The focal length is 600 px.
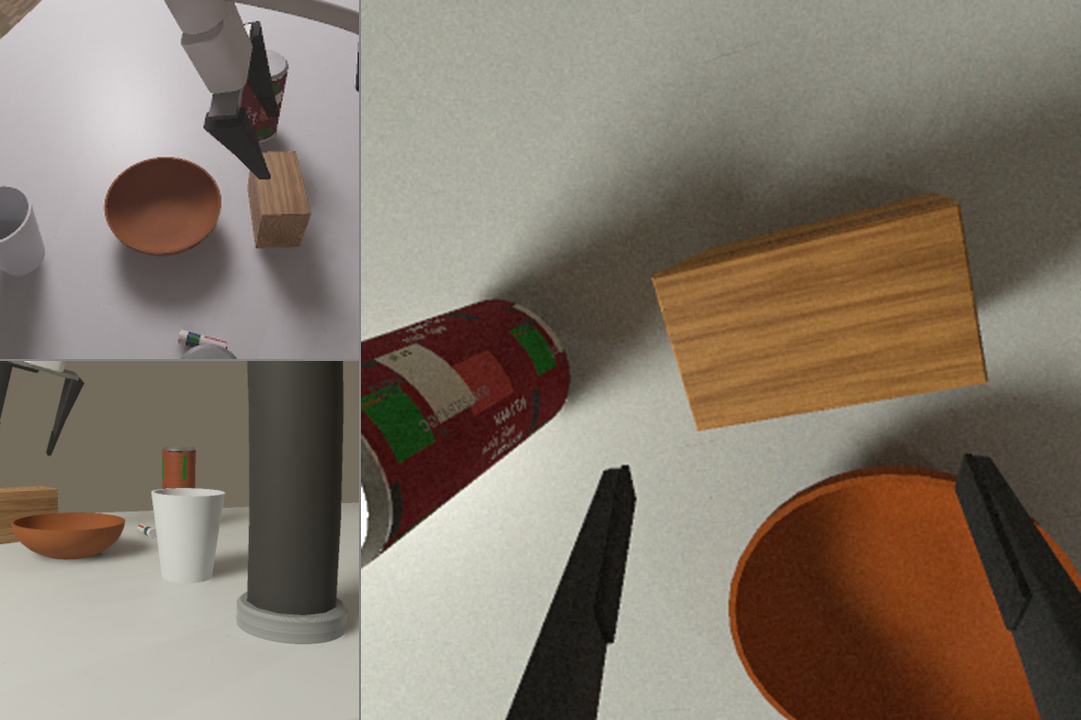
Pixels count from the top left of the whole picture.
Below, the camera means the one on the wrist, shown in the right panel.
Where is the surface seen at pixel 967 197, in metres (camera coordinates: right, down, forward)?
(0.095, -0.062, 0.225)

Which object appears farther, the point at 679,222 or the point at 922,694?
the point at 922,694

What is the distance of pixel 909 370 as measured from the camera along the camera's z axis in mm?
177

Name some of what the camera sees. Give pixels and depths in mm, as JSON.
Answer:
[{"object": "bowl", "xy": [877, 606], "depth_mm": 284}, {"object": "block", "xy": [826, 314], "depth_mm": 178}, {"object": "can", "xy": [400, 427], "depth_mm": 187}]

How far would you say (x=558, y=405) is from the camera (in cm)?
28.2

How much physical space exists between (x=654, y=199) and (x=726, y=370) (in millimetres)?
100

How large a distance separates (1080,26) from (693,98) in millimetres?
140

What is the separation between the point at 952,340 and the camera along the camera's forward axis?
171 mm

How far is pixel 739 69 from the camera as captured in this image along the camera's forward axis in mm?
231

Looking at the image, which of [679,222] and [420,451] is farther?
[679,222]

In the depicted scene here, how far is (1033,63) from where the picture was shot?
0.207 meters

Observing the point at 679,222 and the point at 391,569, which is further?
the point at 391,569

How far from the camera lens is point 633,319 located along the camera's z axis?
10.75 inches

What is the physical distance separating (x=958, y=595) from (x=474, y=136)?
0.300 metres

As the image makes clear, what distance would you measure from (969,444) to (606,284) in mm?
175

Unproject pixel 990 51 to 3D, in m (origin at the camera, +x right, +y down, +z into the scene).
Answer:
(0.096, -0.110, 0.209)

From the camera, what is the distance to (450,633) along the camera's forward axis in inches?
14.23

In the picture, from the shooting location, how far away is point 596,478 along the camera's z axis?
0.998ft
